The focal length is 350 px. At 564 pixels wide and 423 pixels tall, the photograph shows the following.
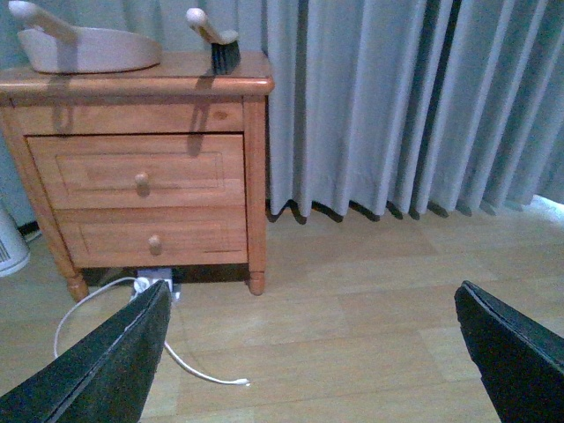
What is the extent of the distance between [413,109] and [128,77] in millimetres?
696

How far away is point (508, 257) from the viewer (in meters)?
1.027

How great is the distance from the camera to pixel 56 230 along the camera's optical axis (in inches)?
27.53

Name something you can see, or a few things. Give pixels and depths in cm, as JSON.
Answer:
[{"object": "wood-plank floor", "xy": [370, 300], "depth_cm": 88.3}]

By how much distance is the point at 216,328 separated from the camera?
31.08 inches

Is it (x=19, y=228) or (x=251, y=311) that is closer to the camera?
(x=251, y=311)

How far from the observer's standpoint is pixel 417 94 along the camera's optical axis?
35.53 inches

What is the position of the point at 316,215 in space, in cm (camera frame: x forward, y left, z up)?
(121.1, -12.1, 0.1)

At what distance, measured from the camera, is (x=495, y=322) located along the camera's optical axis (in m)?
0.083

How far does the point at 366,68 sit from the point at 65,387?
0.939 metres

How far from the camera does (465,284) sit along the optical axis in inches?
3.81

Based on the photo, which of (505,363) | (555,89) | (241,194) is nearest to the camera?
(505,363)

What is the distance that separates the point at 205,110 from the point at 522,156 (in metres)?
0.909

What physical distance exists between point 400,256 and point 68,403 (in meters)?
1.051

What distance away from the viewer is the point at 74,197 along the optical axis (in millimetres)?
668

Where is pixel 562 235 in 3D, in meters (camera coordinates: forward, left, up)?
(1.104, -0.893, -0.063)

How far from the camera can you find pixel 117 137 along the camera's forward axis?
0.609 m
